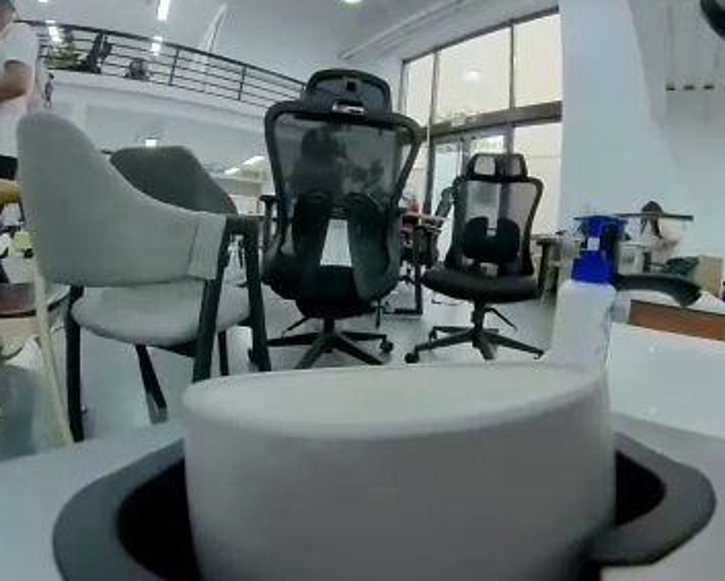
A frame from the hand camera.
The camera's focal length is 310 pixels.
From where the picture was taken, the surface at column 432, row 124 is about 495.1cm away.
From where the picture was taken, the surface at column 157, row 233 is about 43.9cm away.
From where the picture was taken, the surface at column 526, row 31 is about 334.2cm away.
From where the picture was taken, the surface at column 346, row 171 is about 99.1cm away.
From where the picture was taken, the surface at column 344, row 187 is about 102.0cm away.
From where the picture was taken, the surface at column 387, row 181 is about 102.3cm away.
